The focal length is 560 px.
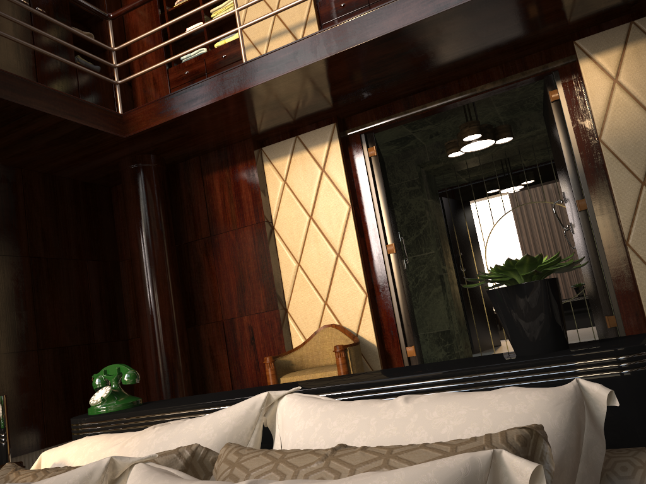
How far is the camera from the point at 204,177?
13.4 ft

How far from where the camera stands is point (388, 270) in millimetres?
3685

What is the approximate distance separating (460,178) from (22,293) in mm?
3774

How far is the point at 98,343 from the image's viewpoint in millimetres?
4022

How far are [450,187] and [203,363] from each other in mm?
2834

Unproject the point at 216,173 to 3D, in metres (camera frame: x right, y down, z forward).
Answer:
(-0.77, -0.49, 4.04)

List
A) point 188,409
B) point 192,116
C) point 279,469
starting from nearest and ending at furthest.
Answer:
point 279,469
point 188,409
point 192,116

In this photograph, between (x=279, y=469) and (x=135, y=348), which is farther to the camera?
(x=135, y=348)

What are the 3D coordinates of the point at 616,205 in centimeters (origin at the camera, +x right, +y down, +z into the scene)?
(159, -20, 304)

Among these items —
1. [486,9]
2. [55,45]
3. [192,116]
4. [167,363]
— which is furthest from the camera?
[55,45]

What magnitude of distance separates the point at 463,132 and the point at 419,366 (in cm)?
299

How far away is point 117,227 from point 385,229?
84.5 inches

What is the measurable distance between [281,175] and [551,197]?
2528 millimetres

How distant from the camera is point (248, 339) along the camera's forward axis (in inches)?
150

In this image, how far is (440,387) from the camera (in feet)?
3.70

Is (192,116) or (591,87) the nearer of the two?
(591,87)

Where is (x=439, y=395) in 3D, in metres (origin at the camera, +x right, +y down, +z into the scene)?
(0.19, 0.25, 0.92)

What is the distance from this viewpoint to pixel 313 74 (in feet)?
10.3

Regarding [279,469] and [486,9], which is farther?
[486,9]

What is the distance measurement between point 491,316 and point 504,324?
4.09 metres

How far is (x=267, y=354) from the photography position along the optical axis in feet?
12.3

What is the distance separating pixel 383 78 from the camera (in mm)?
3354

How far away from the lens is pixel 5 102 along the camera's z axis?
2.86 meters
